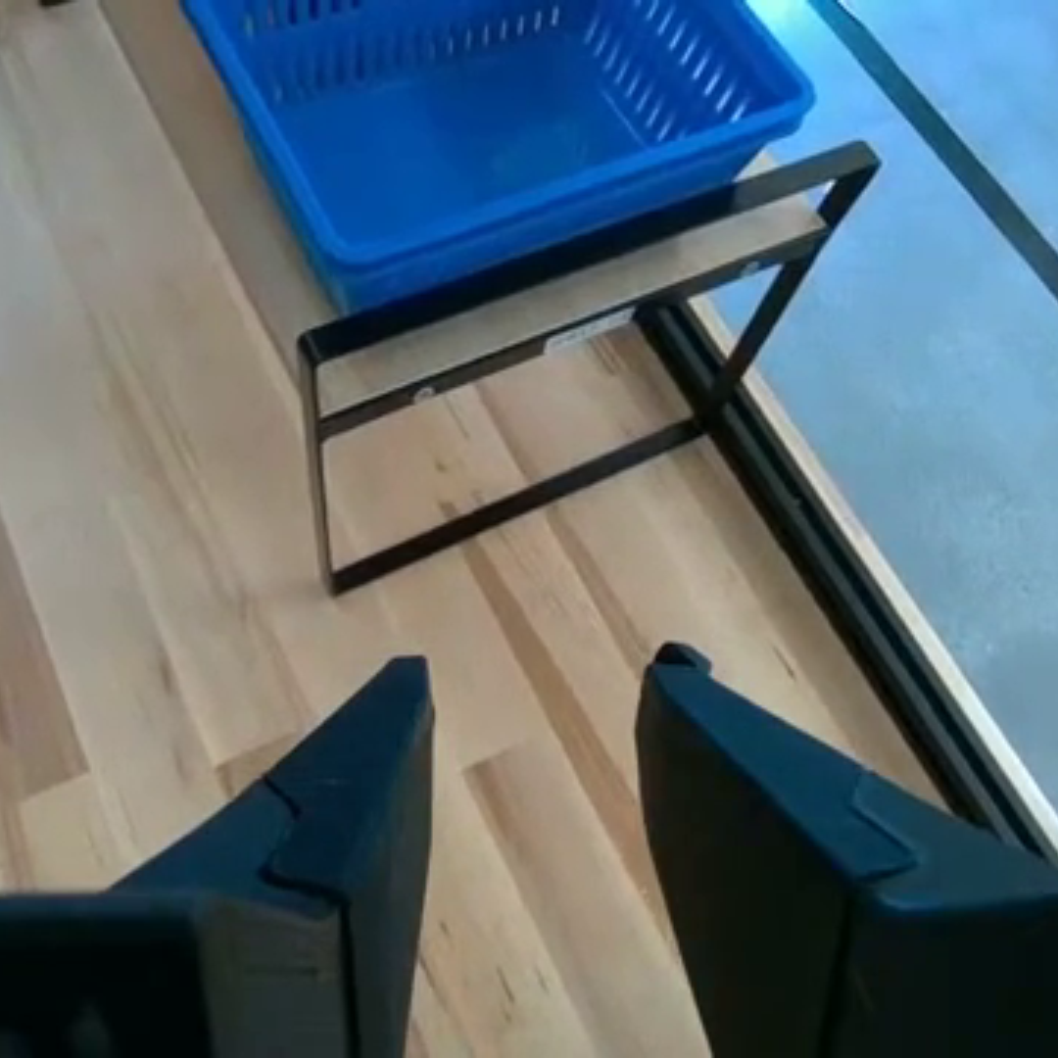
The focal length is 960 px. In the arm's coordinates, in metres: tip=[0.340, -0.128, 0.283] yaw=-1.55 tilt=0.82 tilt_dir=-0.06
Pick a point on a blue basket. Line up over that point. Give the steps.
Blue basket: at (474, 127)
Where the gripper would land: (415, 909)
Error right in the image ≈ 0.005 m
Error up in the image ≈ 0.240 m
Image right, in the arm's axes = (cos(yaw), sin(yaw)) = (cos(-1.55), sin(-1.55)) = (0.021, -1.000)
Image up, in the arm's axes = (-sin(yaw), cos(yaw)) = (1.000, 0.021)
Move = error right × image right + error up × image up = 0.005 × (0.021, -1.000) + 0.240 × (1.000, 0.021) = (0.240, 0.000) m
Target = tip + move = (0.340, -0.128) + (0.240, 0.000) = (0.580, -0.128) m
Distance to move = √(0.240² + 0.000²) = 0.240 m
Lined up before moving (within 0.02 m)? 0.240 ≥ 0.02, so no
